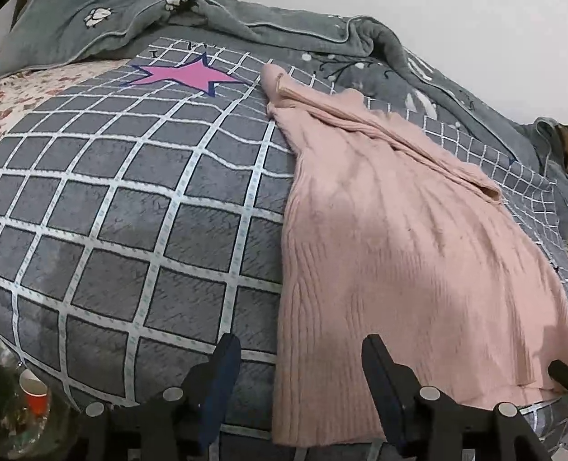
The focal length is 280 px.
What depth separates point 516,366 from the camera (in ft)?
0.445

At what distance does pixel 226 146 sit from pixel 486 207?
0.979 feet

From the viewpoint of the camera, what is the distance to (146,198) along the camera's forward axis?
0.144 m

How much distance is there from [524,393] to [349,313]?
6.81 inches

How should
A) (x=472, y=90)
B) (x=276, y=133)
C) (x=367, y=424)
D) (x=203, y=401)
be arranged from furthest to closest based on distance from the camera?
(x=472, y=90) > (x=276, y=133) > (x=367, y=424) > (x=203, y=401)

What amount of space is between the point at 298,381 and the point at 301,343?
0.70 inches

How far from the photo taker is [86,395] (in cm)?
9.0

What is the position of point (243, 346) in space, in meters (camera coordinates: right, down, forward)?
(-0.019, 0.053, 0.119)

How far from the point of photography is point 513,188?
0.514m

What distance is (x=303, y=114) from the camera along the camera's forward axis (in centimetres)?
25.7

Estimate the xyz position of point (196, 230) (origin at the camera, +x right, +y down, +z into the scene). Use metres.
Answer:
(-0.046, -0.001, 0.143)

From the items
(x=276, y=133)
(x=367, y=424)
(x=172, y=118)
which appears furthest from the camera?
(x=276, y=133)

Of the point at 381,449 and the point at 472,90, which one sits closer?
the point at 381,449

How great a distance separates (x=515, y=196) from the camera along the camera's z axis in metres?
0.510

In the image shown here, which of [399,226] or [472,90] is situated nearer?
[399,226]

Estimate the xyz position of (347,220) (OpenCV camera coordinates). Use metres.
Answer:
(0.035, -0.006, 0.154)

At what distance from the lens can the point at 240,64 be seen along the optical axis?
39.0 centimetres

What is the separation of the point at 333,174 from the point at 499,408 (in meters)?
0.161

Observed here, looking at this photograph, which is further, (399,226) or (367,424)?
(399,226)

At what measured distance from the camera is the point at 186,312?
0.400 feet

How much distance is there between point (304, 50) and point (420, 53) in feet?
1.789

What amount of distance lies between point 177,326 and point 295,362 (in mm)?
57

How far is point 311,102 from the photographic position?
0.271m
